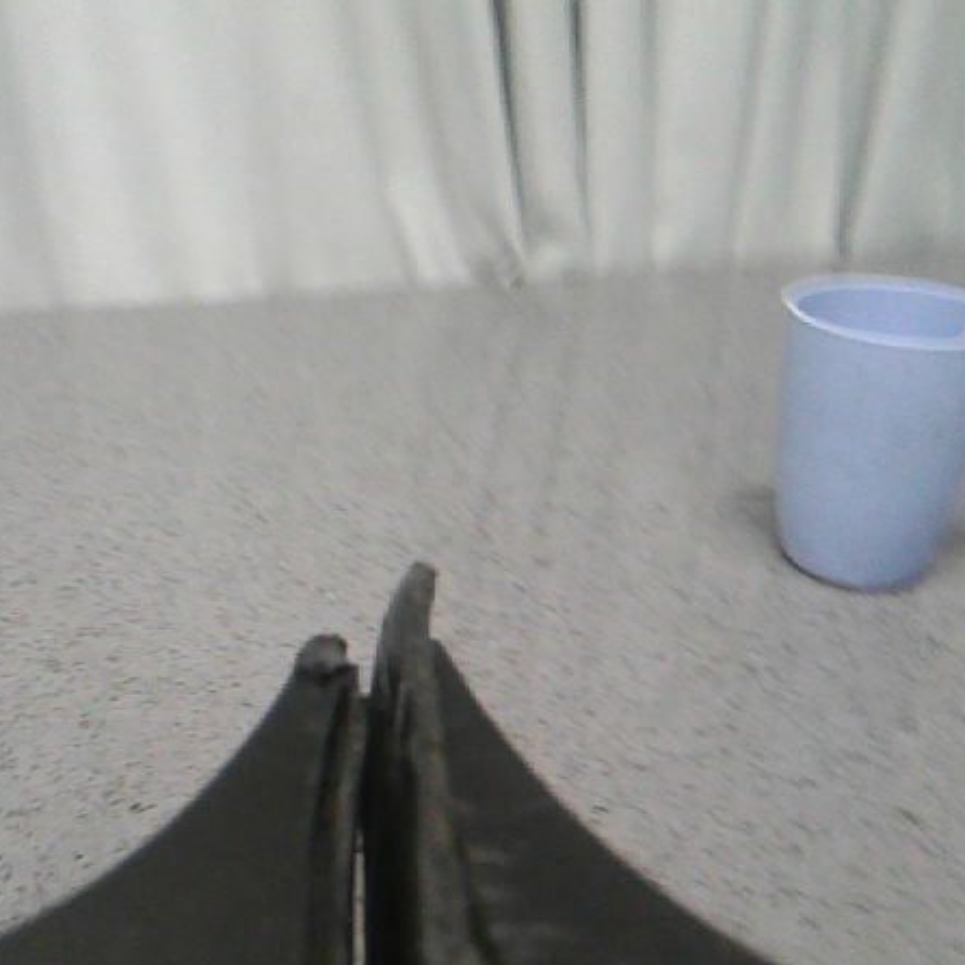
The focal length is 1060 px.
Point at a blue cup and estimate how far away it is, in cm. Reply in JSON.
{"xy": [890, 390], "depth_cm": 37.2}
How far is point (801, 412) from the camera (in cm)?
40.4
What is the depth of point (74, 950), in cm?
6.1
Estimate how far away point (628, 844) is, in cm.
30.2
